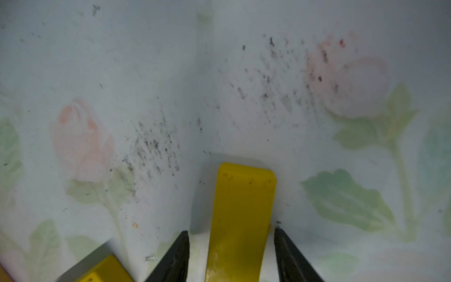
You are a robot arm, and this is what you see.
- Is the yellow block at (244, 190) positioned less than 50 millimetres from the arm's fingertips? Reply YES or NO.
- YES
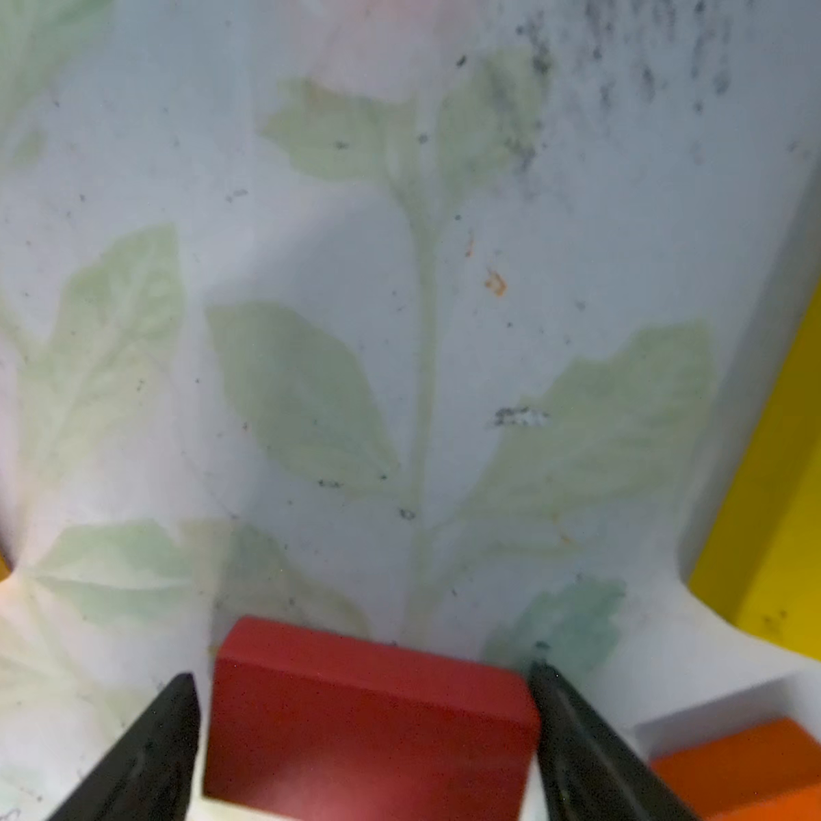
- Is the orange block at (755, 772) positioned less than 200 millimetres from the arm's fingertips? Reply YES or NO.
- YES
